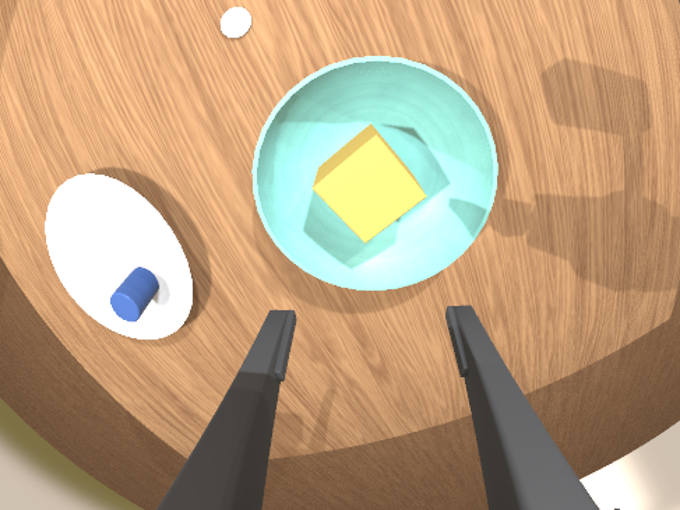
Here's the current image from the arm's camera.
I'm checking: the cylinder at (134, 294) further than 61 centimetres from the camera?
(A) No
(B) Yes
A
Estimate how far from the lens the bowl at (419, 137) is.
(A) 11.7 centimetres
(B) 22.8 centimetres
B
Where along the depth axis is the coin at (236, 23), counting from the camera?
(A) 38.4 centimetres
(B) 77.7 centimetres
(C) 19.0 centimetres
C
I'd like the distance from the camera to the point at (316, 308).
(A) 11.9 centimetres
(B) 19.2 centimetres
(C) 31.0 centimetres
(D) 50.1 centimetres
C
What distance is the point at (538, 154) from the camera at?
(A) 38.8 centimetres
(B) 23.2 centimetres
B
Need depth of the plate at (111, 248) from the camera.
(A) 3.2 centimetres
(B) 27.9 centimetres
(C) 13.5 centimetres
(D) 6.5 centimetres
B
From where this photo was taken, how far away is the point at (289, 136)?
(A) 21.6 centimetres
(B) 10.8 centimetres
A
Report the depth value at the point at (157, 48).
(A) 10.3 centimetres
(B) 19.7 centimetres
B
